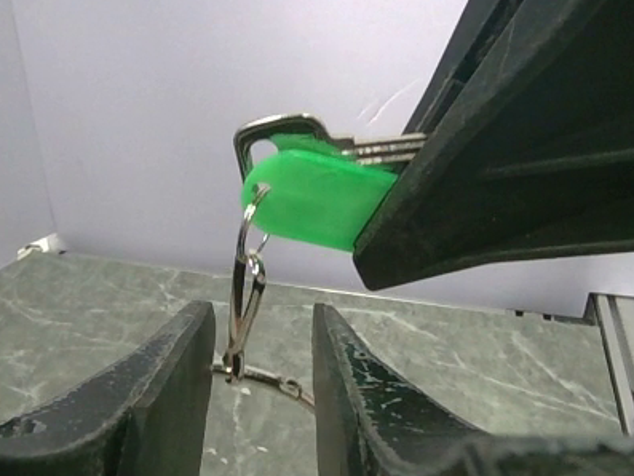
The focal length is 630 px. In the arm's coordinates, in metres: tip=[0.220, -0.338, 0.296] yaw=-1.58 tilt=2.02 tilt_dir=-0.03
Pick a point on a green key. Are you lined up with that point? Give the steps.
Green key: at (313, 197)
Spot straight below the gripper: (292, 324)
Gap right in the picture ≈ 0.006 m
Gap up in the picture ≈ -0.004 m
Picture right, in the arm's axes = (cos(yaw), sin(yaw)) = (cos(-1.58), sin(-1.58)) = (-0.009, -1.000)
Picture up, in the arm's axes = (-sin(yaw), cos(yaw)) = (1.000, -0.009)
Move = gap right × picture right + gap up × picture up = 0.006 × (-0.009, -1.000) + (-0.004) × (1.000, -0.009) = (-0.004, -0.006) m
New position = tip + move = (0.220, -0.338) + (-0.004, -0.006) = (0.216, -0.344) m
Length of the move = √((-0.004)² + (-0.006)²) = 0.007 m
Lined up (within 0.02 m)? 0.007 < 0.02, so yes
